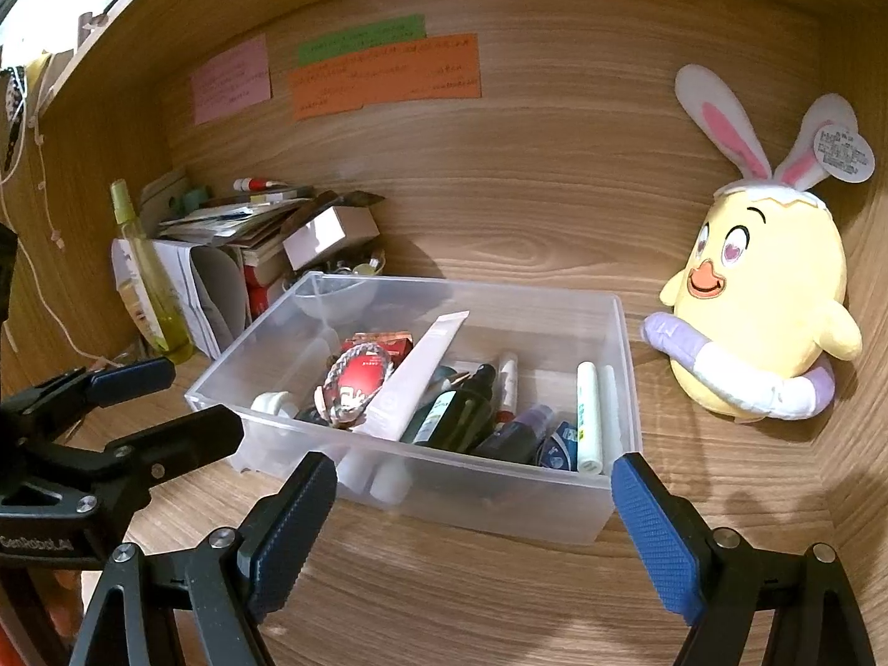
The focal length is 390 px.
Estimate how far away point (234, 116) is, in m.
0.338
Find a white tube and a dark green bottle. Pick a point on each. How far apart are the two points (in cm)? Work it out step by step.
White tube: at (587, 388), depth ≈ 26.8 cm
Dark green bottle: at (459, 417), depth ≈ 22.2 cm
Difference in the image plane ≈ 9.2 cm
Depth difference = 26.8 - 22.2 = 4.6 cm
Distance = sqrt(difference in the image plane^2 + depth difference^2) = sqrt(9.2^2 + 4.6^2) = 10.3 cm
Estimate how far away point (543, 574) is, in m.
0.183
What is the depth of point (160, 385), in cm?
16.8
